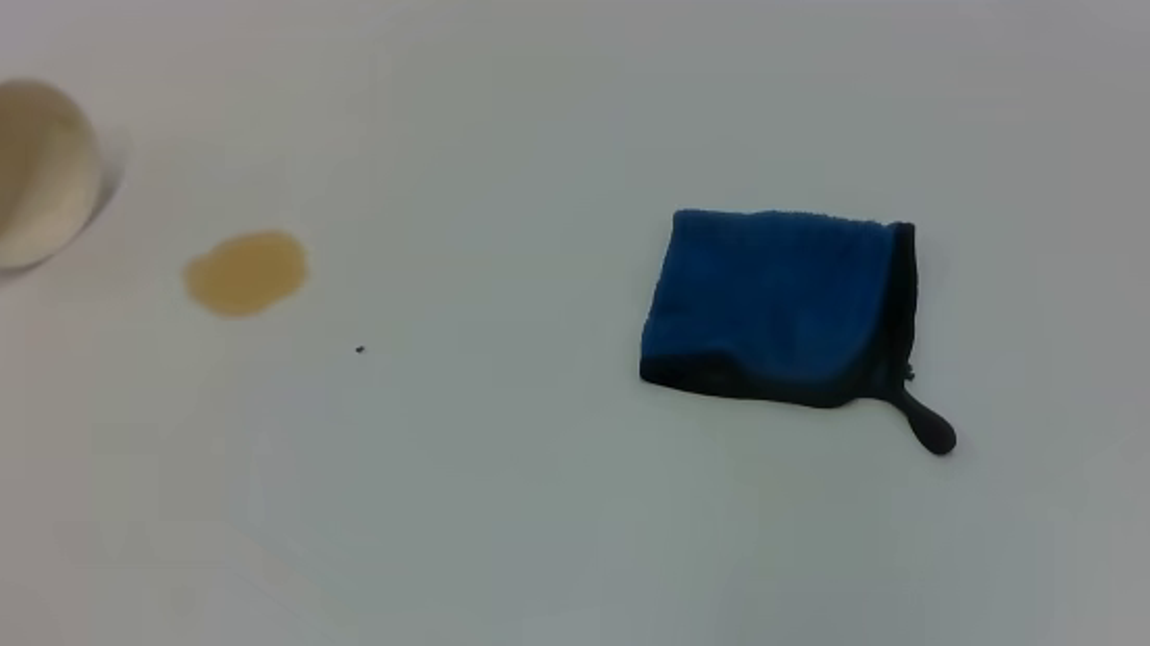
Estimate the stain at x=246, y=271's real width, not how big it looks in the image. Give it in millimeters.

Roughly 58 mm.

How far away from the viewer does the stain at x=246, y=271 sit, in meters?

It's 0.624 m away.

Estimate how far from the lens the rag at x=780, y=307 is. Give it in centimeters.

I'd estimate 59.6 cm.

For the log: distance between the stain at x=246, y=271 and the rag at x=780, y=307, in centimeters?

26.0 cm

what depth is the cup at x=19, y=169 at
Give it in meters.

It's about 0.636 m away.

